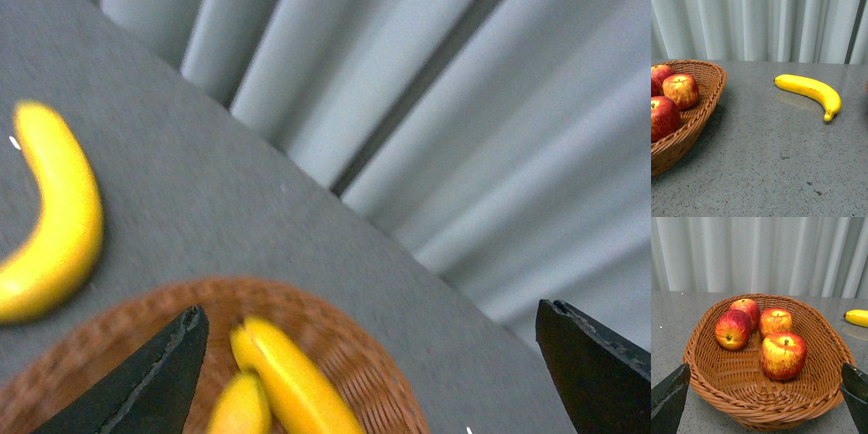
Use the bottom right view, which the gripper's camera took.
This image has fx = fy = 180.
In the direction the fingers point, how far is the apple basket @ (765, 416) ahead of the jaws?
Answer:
About 2.6 cm along the axis.
